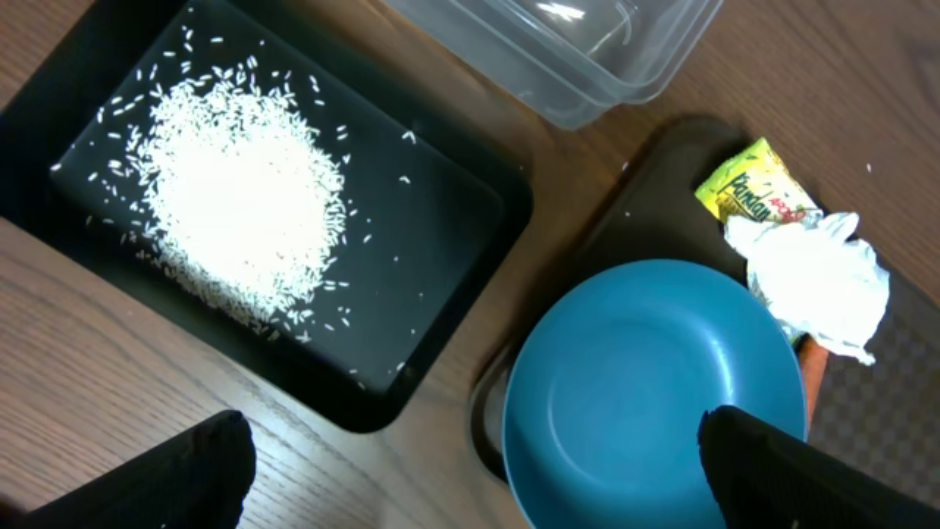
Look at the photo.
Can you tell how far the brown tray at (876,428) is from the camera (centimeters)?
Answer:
36.8 centimetres
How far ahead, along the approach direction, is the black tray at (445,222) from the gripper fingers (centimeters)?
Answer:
23.4 centimetres
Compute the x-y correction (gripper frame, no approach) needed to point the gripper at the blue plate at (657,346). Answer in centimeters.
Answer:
Right: 13.2 centimetres and down: 12.9 centimetres
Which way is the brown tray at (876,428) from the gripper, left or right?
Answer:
Right
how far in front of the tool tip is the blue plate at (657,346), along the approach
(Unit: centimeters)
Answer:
21.0 centimetres
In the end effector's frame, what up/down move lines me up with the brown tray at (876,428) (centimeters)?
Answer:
Down: 20.4 centimetres
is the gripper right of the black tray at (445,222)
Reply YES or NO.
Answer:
YES
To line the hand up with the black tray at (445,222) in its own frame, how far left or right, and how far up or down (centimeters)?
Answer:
Left: 1.9 centimetres and down: 4.5 centimetres
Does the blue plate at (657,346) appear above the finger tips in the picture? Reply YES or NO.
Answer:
YES
